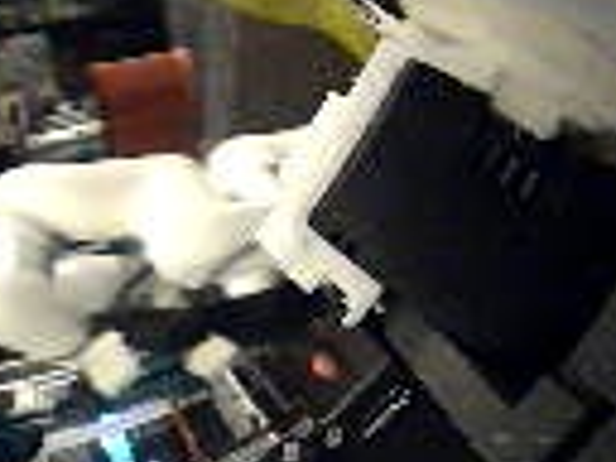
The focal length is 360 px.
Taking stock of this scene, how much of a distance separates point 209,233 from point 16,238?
0.188 metres

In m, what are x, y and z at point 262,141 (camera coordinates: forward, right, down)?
(0.440, -0.055, -0.108)

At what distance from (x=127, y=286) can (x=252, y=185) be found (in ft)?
0.602

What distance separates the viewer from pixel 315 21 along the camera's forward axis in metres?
0.894

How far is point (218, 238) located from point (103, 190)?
0.125 meters

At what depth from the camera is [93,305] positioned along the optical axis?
1.133ft

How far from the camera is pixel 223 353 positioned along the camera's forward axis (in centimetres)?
27.3

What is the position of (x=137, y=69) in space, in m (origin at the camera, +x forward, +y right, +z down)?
(2.264, -1.219, -1.134)

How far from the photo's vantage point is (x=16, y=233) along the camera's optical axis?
286mm

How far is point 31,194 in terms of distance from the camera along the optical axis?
295mm

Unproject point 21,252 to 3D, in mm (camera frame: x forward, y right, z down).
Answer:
(277, -257, 35)

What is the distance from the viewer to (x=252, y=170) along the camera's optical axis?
0.412 metres

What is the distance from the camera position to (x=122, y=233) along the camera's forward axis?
34.2 centimetres

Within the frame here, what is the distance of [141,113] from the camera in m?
2.465

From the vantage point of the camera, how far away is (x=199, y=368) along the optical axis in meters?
0.271
